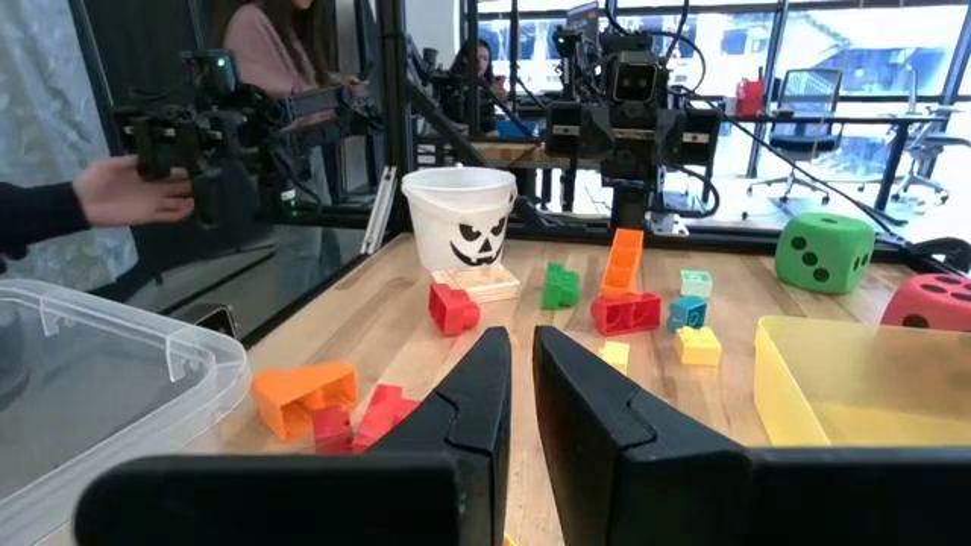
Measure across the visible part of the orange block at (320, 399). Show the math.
Real size ≈ 7.0 cm
Opposite edges: (259, 408), (356, 395)
Size in pixels = √((356 - 259)² + (408 - 395)²) = 98 px
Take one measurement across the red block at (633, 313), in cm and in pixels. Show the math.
Real size ≈ 6.9 cm
Opposite edges: (594, 316), (660, 312)
Size in pixels = √((660 - 594)² + (316 - 312)²) = 66 px
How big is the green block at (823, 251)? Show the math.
Real size ≈ 9.5 cm
Opposite edges: (815, 292), (832, 215)
Size in pixels = √((832 - 815)² + (292 - 215)²) = 79 px
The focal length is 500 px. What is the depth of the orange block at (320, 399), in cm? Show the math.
Distance = focal length · real size / size in pixels = 500 · 7.0 / 98 = 35.7 cm
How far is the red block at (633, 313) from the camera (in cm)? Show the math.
Distance = focal length · real size / size in pixels = 500 · 6.9 / 66 = 52.3 cm
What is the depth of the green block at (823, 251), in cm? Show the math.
Distance = focal length · real size / size in pixels = 500 · 9.5 / 79 = 60.1 cm
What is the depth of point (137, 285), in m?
2.636
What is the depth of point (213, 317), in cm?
42.1
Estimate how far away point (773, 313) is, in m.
0.532
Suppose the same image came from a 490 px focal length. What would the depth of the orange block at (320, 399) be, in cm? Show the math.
Distance = focal length · real size / size in pixels = 490 · 7.0 / 98 = 35.0 cm
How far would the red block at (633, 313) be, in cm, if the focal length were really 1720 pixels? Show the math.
Distance = focal length · real size / size in pixels = 1720 · 6.9 / 66 = 179.8 cm
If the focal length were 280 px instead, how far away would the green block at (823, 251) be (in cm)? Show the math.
Distance = focal length · real size / size in pixels = 280 · 9.5 / 79 = 33.7 cm
